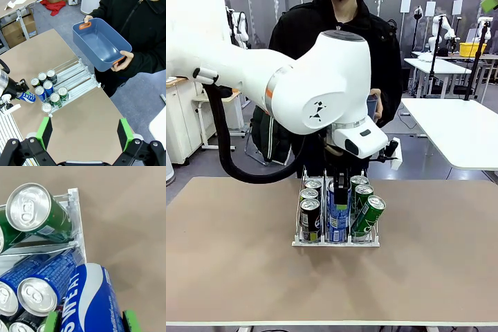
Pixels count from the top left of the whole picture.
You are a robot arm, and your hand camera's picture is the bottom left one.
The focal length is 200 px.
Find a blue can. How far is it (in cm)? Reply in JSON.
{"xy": [90, 324], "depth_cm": 11.7}
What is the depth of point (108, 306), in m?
0.140
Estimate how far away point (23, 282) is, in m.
0.226
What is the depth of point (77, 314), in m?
0.128
